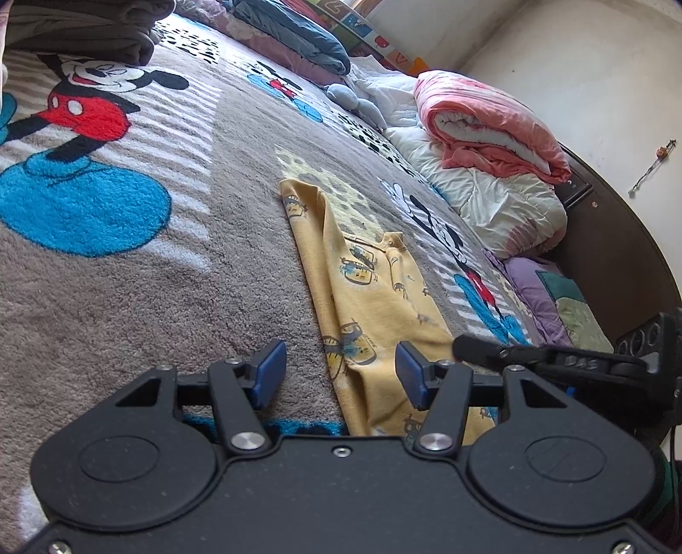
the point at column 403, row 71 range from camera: 1561 mm
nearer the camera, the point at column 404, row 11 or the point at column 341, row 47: the point at column 341, row 47
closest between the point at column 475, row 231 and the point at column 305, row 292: the point at column 305, row 292
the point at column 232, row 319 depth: 150 mm
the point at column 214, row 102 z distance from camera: 317 mm
